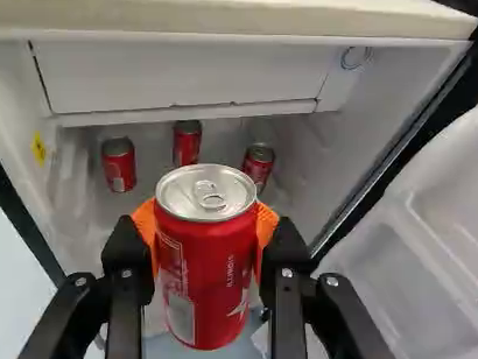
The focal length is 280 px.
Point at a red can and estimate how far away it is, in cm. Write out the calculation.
Position in the image: (259, 155)
Edge pixels: (242, 162), (271, 172)
Size in the image = √((271 − 242)² + (172 − 162)²) = 31 px
True size ≈ 5.7 cm
Depth = focal length × true size ÷ size in the image = 280 × 5.7 ÷ 31 = 51.5 cm
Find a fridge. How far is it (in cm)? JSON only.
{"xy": [412, 117], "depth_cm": 31.7}
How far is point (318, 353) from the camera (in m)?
0.472
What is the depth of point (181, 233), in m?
0.131
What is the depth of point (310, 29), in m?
0.209
